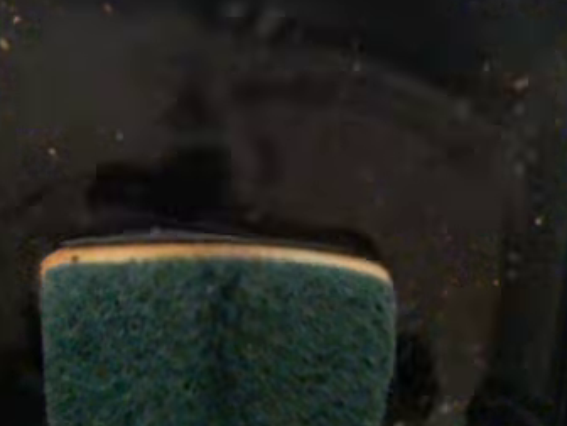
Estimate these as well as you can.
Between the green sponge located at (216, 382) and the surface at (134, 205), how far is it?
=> Around 3.7 cm, point to point.
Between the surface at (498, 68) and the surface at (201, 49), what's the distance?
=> I get 6.3 cm.
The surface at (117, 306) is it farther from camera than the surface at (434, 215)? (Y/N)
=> N.
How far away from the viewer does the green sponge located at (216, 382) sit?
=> It's 9.9 cm away.
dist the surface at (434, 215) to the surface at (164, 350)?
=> approx 6.2 cm
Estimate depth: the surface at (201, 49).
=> That's 10.9 cm.
